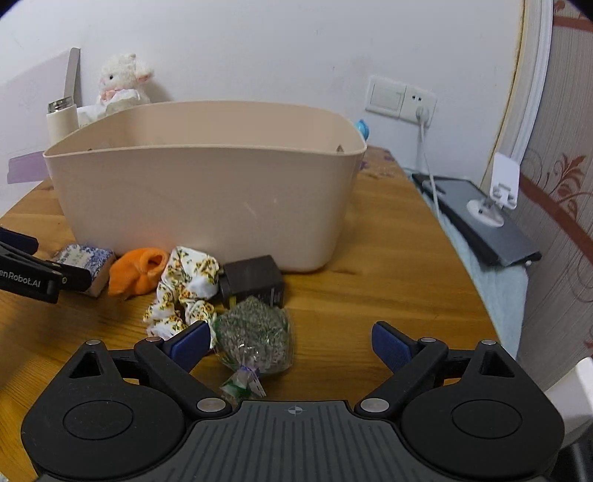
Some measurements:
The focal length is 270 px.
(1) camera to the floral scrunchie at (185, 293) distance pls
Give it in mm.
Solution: The floral scrunchie at (185, 293) sits about 188 millimeters away.
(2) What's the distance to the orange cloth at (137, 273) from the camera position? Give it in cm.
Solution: 19.7 centimeters from the camera.
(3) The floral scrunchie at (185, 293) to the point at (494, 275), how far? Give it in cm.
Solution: Straight line: 53.1 centimeters.
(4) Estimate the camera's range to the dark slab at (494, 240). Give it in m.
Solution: It's roughly 0.440 meters from the lens.
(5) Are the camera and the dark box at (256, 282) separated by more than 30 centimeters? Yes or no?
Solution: no
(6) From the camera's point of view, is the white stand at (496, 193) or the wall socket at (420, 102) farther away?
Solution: My answer is the wall socket.
